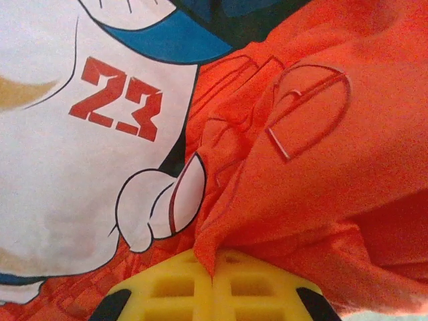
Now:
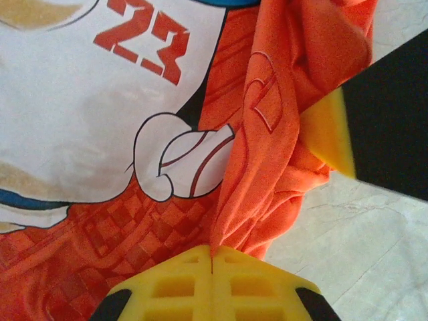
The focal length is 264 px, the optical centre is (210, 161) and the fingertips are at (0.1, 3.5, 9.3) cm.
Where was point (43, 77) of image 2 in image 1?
[20, 153]
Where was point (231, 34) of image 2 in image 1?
[204, 87]
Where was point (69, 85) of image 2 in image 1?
[45, 158]
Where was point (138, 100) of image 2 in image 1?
[116, 162]
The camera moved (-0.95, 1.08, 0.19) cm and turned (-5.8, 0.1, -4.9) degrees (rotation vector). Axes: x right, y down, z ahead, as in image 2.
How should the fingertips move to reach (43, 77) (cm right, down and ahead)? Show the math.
Same point in image 1: (20, 153)
Lens distortion: small
Corrected for the turn = (20, 153) rotated by (5.8, -0.1, 4.9) degrees = (20, 110)
Disparity in y = 110 - 77 = 33 px
Pixels from centre = 110 - 161 = -51 px
Depth = (focal length * move down - pixels from centre * move ahead) / disparity = (264 * 1.08 - (-51) * 0.19) / 33 = (285.12 - (-9.69)) / 33 = 294.81 / 33 = 8.9 cm
Right of the camera = (x - centre x) * depth / focal length = (43 - 210) * 8.9 / 264 = -5.6 cm
Down from the camera = (y - centre y) * depth / focal length = (77 - 161) * 8.9 / 264 = -2.8 cm
From the fingertips = (right, down, depth) - fingertips = (-5.6, -2.8, 8.9) - (0.1, 3.5, 9.3) = (-5.7, -6.3, -0.4) cm
If I closed now, would that point be between the fingertips? no
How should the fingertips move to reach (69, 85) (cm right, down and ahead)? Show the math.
Same point in image 1: (45, 158)
Lens distortion: small
Corrected for the turn = (45, 158) rotated by (5.8, -0.1, 4.9) degrees = (45, 117)
Disparity in y = 117 - 85 = 32 px
Pixels from centre = 117 - 161 = -44 px
Depth = (focal length * move down - pixels from centre * move ahead) / disparity = (264 * 1.08 - (-44) * 0.19) / 32 = (285.12 - (-8.36)) / 32 = 293.48 / 32 = 9.2 cm
Right of the camera = (x - centre x) * depth / focal length = (69 - 210) * 9.2 / 264 = -4.9 cm
Down from the camera = (y - centre y) * depth / focal length = (85 - 161) * 9.2 / 264 = -2.6 cm
From the fingertips = (right, down, depth) - fingertips = (-4.9, -2.6, 9.2) - (0.1, 3.5, 9.3) = (-5.0, -6.1, -0.1) cm
If I closed now, would that point be between the fingertips? no
